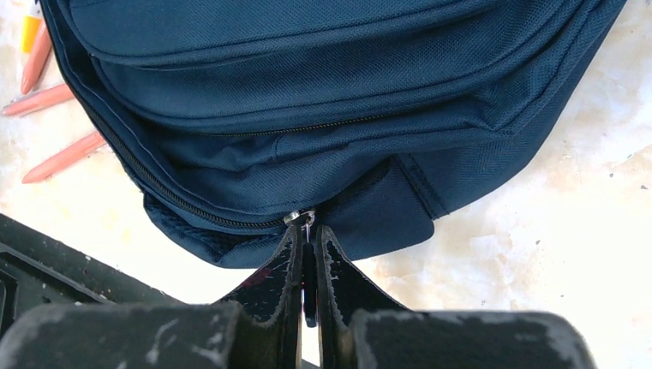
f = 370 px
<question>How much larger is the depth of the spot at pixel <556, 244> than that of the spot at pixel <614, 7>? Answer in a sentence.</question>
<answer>The depth of the spot at pixel <556, 244> exceeds that of the spot at pixel <614, 7> by 1.9 inches.</answer>
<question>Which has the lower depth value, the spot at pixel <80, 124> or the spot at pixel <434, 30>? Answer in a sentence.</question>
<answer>Between the spot at pixel <80, 124> and the spot at pixel <434, 30>, the one closer to the camera is the spot at pixel <434, 30>.</answer>
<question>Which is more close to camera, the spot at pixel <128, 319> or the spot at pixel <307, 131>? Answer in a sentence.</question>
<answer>The spot at pixel <128, 319> and the spot at pixel <307, 131> differ in depth, and the closer of them is the spot at pixel <128, 319>.</answer>
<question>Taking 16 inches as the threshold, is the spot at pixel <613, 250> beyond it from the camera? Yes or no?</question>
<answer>no</answer>
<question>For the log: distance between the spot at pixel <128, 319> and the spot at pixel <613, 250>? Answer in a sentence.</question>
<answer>The distance separating the spot at pixel <128, 319> and the spot at pixel <613, 250> is roughly 7.8 inches.</answer>
